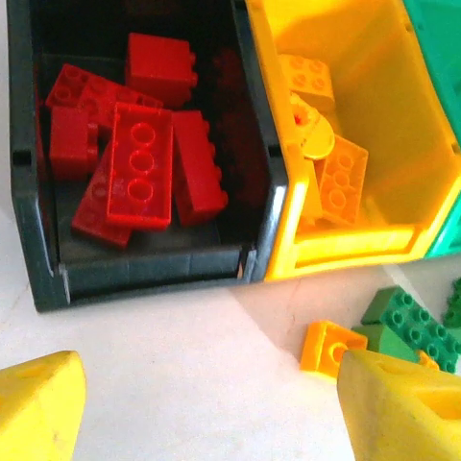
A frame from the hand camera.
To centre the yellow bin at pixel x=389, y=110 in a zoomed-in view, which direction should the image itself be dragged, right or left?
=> Left
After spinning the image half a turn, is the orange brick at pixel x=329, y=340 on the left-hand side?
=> Yes
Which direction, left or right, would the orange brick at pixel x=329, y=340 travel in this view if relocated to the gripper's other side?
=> Left
